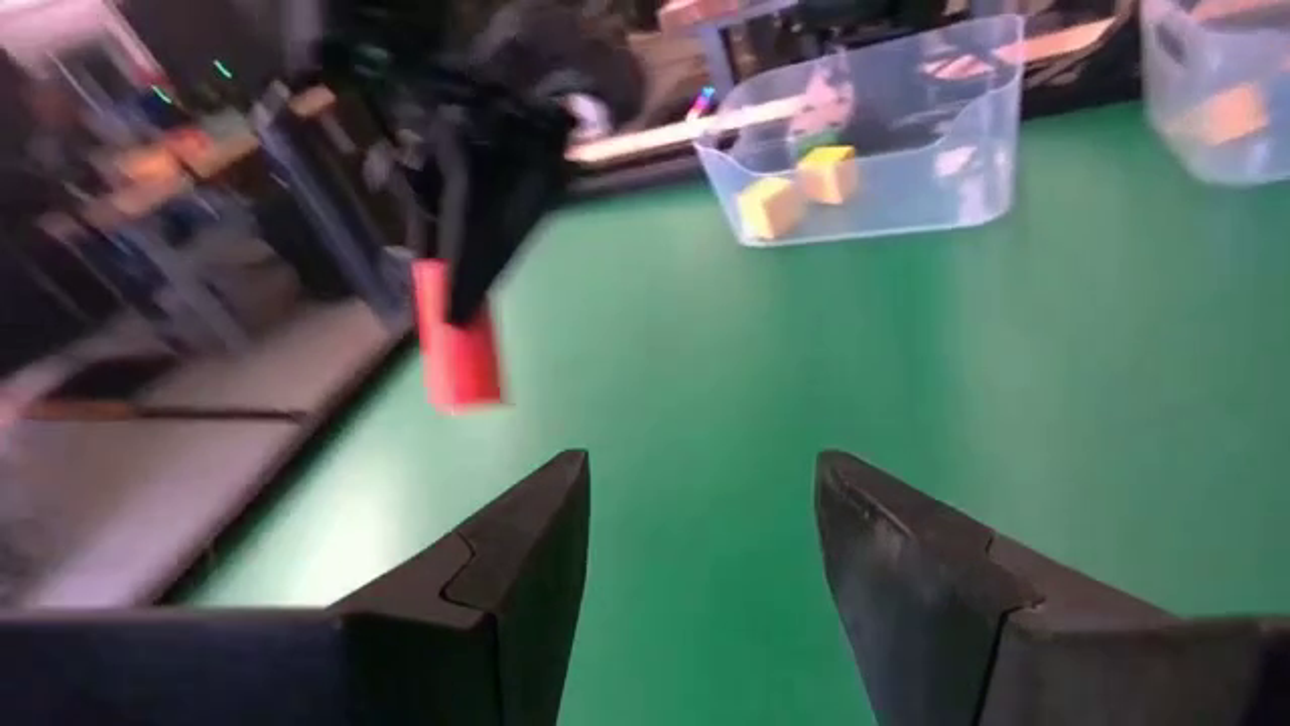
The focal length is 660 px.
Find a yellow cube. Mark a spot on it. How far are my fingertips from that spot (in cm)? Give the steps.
Where the fingertips would meet: pixel (709, 482), depth ≈ 11.0 cm
Yellow cube: pixel (827, 168), depth ≈ 40.1 cm
Forward = object depth - fingertip depth = 40.1 - 11.0 = 29.1 cm
Right of the fingertips ≈ 9.9 cm
Down from the fingertips ≈ -14.2 cm
Straight-line distance = √(forward² + right² + down²) = √(29.1² + 9.9² + (-14.2)²) = 33.9 cm
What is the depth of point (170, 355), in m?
3.142
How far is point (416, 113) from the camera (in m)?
0.280
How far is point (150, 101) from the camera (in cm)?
295.3
